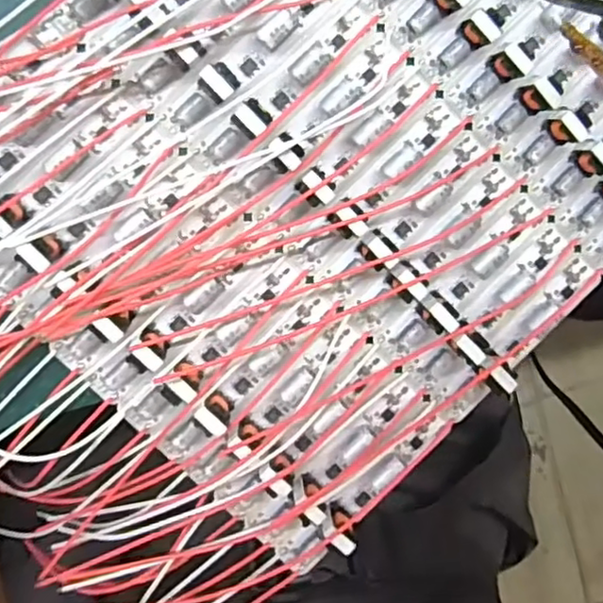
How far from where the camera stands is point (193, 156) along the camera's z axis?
198 mm

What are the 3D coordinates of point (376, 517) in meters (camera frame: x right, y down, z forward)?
(0.043, 0.109, 0.364)

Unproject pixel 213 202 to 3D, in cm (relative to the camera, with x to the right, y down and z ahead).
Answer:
(-2.8, -3.6, 20.2)

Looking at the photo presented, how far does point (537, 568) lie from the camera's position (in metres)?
1.104

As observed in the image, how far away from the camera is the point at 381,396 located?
225 mm

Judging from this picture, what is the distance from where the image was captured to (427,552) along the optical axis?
1.214ft

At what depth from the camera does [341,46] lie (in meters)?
0.191

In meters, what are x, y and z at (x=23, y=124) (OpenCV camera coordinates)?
(-0.083, -0.056, 0.182)

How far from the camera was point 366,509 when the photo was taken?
0.776ft

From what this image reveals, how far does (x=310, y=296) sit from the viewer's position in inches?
8.38

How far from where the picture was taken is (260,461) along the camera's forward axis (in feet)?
0.711

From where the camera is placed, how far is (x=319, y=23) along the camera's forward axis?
0.188 m
